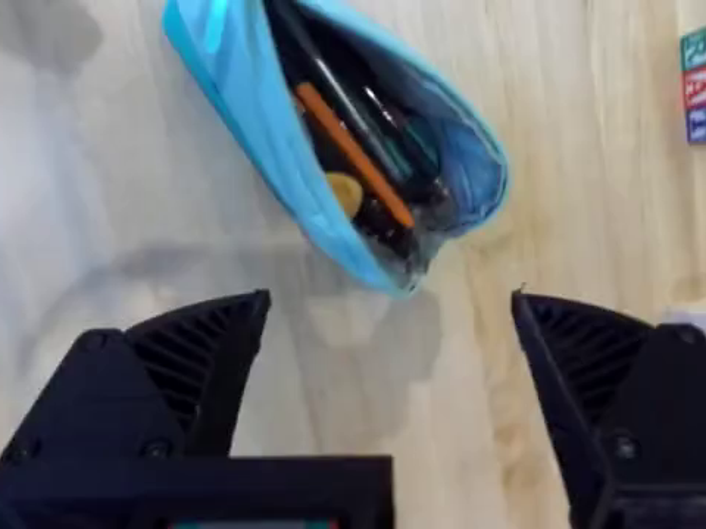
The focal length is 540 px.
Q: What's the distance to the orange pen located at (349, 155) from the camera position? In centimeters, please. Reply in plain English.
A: The camera sees the orange pen located at (349, 155) at a depth of 33.2 cm.
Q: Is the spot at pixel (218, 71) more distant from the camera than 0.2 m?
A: Yes.
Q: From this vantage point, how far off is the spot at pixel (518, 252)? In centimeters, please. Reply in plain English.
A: The camera sees the spot at pixel (518, 252) at a depth of 41.0 cm.
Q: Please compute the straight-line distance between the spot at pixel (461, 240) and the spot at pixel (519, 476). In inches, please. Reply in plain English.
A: The distance separating the spot at pixel (461, 240) and the spot at pixel (519, 476) is roughly 7.8 in.
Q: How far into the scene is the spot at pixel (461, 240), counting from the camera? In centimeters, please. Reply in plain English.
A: The range from the camera to the spot at pixel (461, 240) is 39.7 cm.
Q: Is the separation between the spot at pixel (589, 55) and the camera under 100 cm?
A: Yes.
